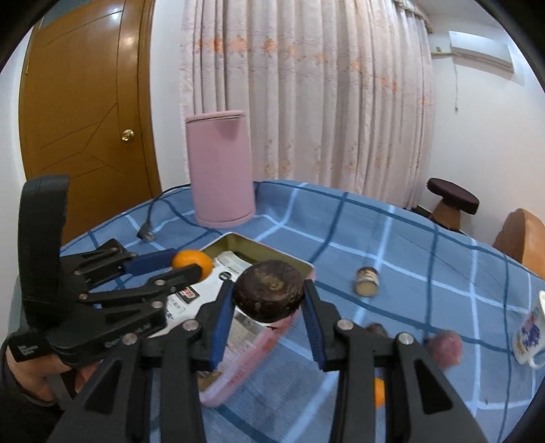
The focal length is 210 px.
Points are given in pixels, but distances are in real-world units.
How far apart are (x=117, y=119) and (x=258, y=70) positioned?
0.752 meters

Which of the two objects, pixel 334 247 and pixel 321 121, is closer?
pixel 334 247

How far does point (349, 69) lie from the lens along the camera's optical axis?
3.074ft

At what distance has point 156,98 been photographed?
765mm

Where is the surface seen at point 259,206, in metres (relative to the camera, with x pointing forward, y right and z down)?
(0.484, -0.016, -0.064)

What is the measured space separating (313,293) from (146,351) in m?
0.083

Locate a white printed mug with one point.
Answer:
(529, 335)

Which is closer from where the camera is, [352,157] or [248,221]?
[248,221]

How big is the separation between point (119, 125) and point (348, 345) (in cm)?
115.6

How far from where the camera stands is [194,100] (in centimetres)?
75.8

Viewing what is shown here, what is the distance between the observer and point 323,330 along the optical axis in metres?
0.075

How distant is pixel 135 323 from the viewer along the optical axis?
9.4cm

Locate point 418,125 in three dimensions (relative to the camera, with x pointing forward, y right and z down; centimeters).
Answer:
(145.5, 151.9, -107.7)

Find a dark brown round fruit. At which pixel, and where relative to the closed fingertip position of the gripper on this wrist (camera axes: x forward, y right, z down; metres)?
[268, 295], offset (-0.026, 0.000, -0.005)

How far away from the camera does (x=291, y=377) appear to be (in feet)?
0.571

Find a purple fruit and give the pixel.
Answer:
(445,347)

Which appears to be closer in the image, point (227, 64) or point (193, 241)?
point (193, 241)

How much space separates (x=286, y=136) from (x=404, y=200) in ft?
5.388

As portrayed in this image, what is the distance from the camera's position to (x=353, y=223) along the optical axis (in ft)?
1.232

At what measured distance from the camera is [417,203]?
207.2cm
